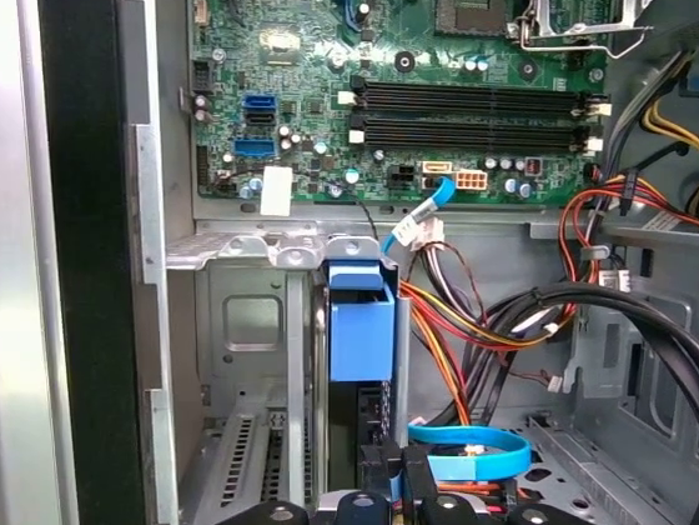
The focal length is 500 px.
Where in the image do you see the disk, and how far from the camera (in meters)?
(362, 334), 0.160 meters

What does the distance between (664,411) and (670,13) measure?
0.747 ft

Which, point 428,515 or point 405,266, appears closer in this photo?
point 428,515

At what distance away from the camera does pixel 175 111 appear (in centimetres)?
25.4

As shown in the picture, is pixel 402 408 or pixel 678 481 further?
pixel 678 481

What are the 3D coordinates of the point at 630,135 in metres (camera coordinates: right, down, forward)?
(0.182, -0.082, 0.316)

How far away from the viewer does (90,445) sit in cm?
14.0

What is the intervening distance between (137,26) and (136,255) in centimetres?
6.1

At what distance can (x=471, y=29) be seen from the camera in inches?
11.30

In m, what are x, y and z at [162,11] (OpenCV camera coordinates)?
(-0.087, -0.117, 0.234)

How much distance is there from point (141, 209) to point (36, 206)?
2.5 centimetres

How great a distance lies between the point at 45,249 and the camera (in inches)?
5.21

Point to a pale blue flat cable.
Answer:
[496,465]

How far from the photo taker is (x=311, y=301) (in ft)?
0.54

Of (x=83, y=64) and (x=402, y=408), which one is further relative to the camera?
(x=402, y=408)

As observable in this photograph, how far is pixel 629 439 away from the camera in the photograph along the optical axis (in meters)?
0.27

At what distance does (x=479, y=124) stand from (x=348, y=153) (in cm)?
7.9

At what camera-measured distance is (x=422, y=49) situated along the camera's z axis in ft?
0.94

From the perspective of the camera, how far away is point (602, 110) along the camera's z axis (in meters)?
0.28
